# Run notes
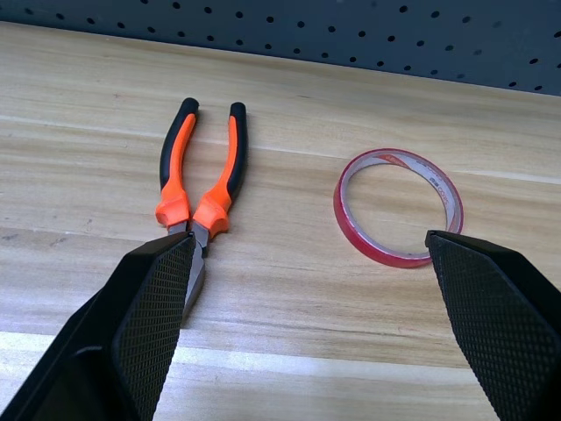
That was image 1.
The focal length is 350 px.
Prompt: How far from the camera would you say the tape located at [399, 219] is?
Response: 24.1 cm

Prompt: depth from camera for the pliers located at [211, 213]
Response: 20.7 cm

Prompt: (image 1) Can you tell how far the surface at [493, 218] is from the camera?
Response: 25.2 cm

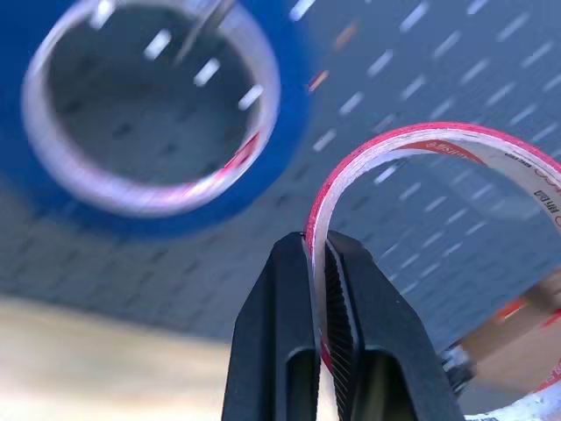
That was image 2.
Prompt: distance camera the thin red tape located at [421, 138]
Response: 8.7 cm

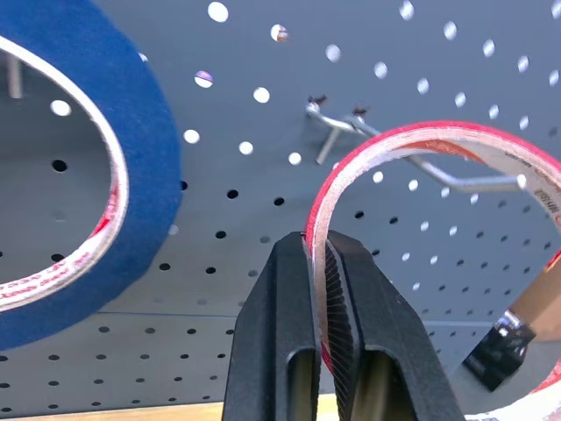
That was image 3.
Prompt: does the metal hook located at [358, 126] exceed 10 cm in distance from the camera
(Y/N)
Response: Y

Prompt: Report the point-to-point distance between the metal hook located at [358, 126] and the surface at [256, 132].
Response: 4.9 cm

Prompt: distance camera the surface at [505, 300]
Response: 29.1 cm

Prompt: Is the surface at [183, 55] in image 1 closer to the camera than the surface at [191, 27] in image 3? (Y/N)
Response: N

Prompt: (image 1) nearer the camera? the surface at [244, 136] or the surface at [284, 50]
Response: the surface at [244, 136]

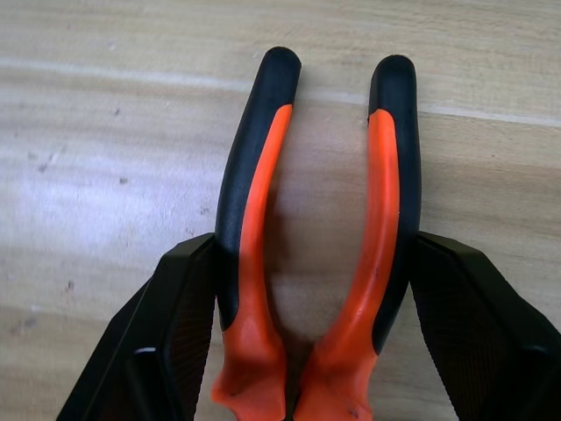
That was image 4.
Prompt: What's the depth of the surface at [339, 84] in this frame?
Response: 11.4 cm

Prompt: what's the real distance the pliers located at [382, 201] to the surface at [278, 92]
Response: 4.1 cm

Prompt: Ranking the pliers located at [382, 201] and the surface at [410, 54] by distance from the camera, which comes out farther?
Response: the surface at [410, 54]

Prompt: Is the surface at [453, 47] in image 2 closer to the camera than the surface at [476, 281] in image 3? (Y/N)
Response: Y

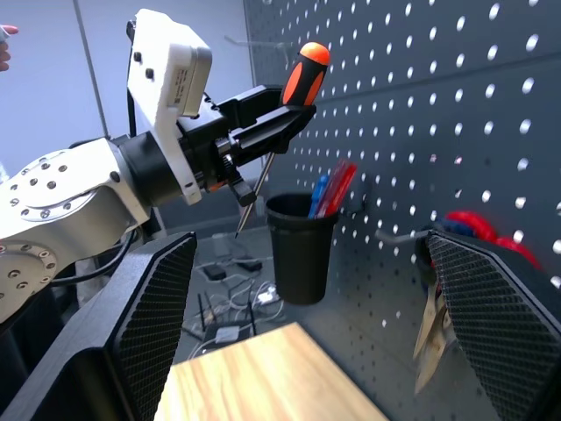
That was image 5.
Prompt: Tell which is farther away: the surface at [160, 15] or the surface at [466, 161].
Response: the surface at [466, 161]

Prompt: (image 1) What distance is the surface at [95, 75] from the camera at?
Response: 26.8 cm

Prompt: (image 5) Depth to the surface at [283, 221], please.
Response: 33.6 cm

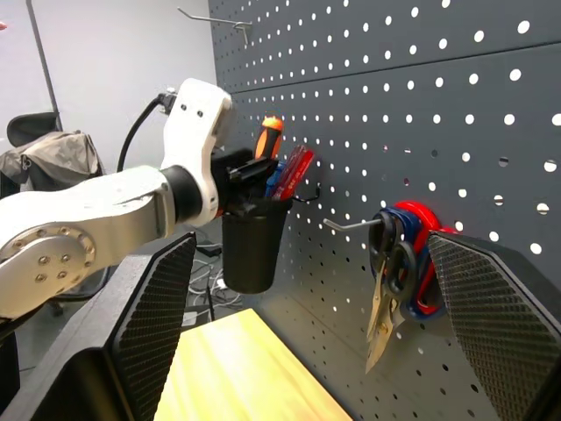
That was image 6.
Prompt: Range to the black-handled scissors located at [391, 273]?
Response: 25.2 cm

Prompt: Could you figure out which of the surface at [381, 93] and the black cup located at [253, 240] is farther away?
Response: the black cup located at [253, 240]

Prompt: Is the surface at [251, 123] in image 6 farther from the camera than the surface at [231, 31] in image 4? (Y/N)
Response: Y

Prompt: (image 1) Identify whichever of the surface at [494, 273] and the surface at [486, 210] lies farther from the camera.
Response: the surface at [486, 210]

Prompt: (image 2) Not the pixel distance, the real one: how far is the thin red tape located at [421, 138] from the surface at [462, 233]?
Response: 17.7 cm

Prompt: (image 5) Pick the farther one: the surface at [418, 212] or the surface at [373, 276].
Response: the surface at [373, 276]

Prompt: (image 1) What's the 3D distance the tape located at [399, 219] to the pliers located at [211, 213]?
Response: 12.9 cm

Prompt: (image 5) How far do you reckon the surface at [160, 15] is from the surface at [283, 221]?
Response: 20.7 cm

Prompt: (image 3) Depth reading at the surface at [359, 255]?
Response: 7.9 cm

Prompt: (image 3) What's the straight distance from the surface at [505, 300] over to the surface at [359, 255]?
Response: 28.3 cm

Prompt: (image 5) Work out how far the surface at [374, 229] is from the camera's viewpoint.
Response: 35.5 cm

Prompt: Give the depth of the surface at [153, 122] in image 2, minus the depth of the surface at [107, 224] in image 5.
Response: -5.2 cm

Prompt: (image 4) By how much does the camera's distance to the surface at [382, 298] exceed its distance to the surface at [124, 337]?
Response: 2.5 cm

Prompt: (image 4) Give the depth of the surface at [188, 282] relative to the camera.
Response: 7.0 cm

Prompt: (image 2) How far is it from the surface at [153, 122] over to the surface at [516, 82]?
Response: 18.7 cm

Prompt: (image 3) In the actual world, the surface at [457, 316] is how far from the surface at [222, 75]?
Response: 26.6 cm

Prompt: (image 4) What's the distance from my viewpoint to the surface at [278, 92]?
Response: 9.7 cm

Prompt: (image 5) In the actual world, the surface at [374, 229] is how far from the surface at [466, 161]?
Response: 13.2 cm

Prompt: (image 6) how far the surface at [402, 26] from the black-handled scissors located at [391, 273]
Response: 17.3 cm

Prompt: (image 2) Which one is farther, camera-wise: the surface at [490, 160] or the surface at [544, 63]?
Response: the surface at [544, 63]

